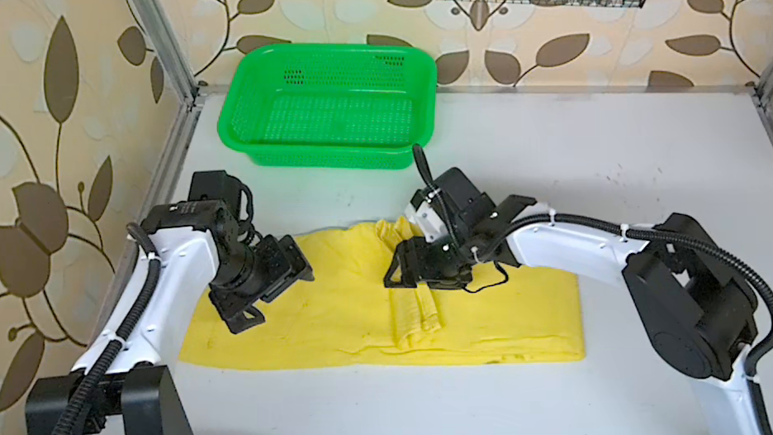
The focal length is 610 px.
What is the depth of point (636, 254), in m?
0.57
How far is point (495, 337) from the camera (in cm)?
89.2
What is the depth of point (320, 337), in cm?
89.4
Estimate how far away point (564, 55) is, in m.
1.20
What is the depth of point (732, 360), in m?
0.57
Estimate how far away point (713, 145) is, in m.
1.15
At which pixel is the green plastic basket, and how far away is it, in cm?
(290, 104), 120.5 cm
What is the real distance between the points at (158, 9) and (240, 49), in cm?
15.9
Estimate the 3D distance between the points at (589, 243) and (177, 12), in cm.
89.3
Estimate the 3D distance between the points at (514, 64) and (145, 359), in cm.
92.0
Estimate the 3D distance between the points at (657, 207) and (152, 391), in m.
0.86
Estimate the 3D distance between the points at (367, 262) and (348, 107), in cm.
35.6
